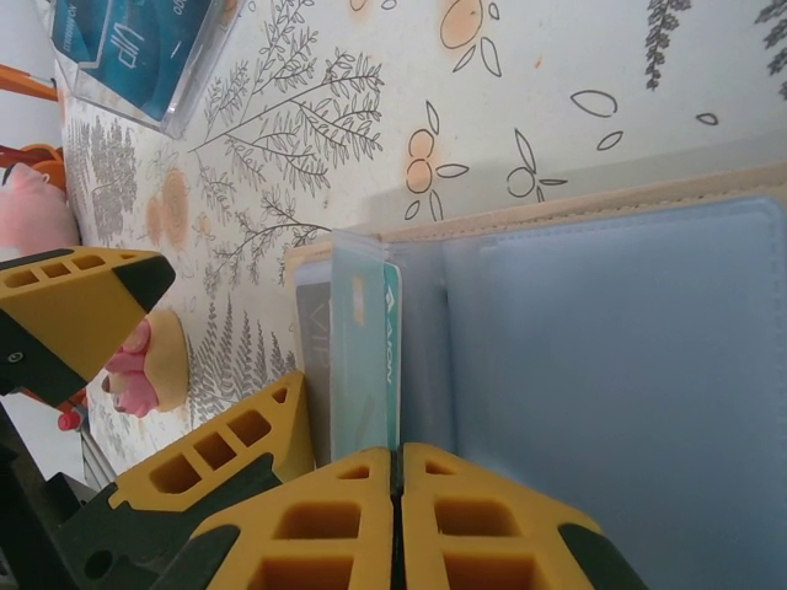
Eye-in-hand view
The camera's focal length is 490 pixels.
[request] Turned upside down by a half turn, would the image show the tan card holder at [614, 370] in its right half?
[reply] No.
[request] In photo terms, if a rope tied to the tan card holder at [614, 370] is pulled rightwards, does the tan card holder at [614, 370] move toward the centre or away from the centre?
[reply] Away from the centre.
